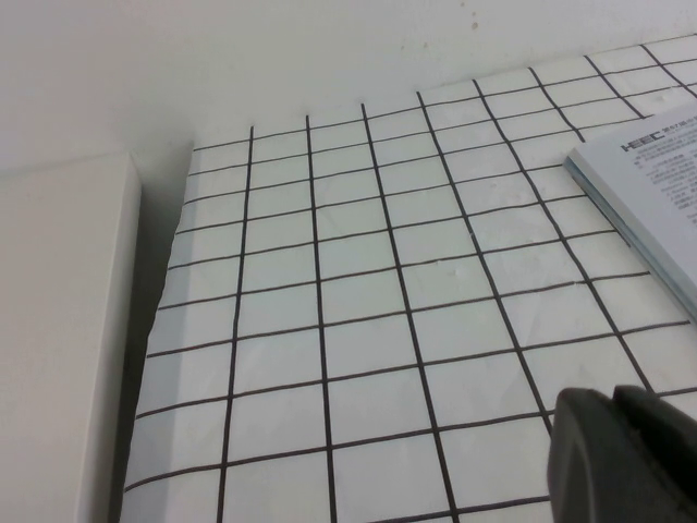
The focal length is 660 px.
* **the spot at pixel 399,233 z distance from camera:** 411 millimeters
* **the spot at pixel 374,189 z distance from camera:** 455 millimeters
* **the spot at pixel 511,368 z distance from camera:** 315 millimeters
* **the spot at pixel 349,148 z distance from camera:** 504 millimeters
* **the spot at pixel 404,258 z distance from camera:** 391 millimeters
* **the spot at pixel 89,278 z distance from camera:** 421 millimeters
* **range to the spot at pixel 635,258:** 361 millimeters
